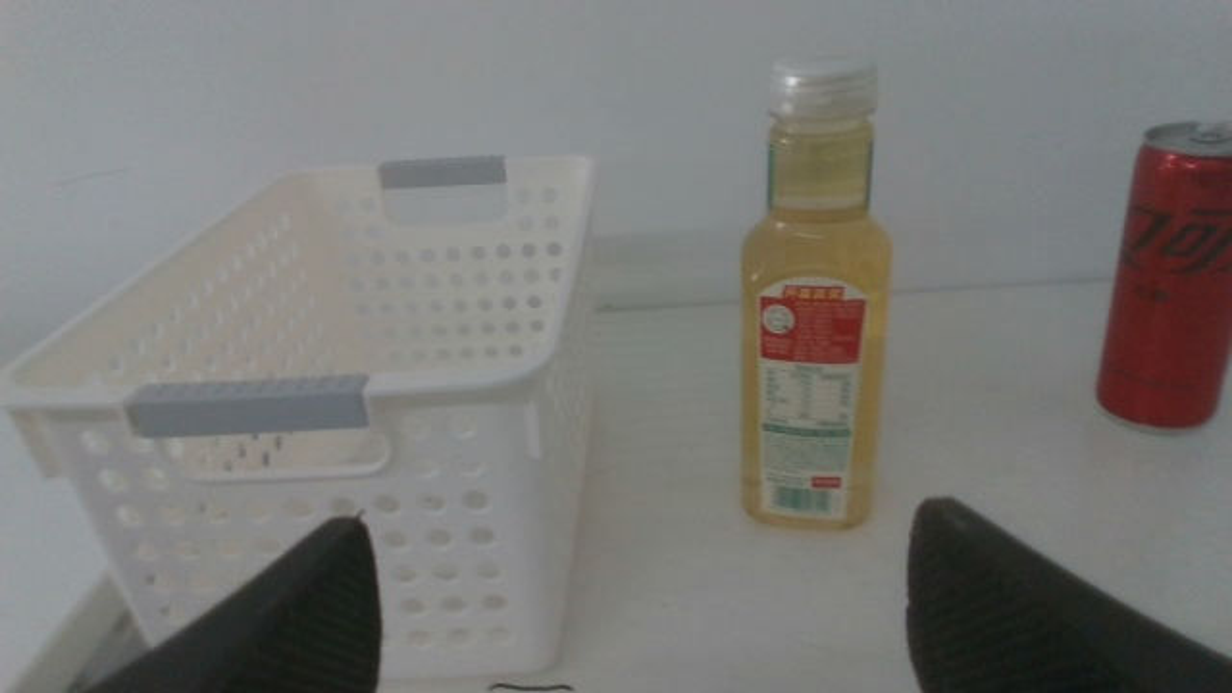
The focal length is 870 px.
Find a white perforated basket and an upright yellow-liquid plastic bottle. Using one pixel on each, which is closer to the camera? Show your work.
White perforated basket: pixel (289, 393), depth: about 25.6 cm
Upright yellow-liquid plastic bottle: pixel (815, 307), depth: about 34.1 cm
Depths: 25.6 < 34.1
Closer to the camera: white perforated basket
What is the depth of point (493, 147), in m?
0.592
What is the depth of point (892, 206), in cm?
60.4
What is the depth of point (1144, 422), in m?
0.447
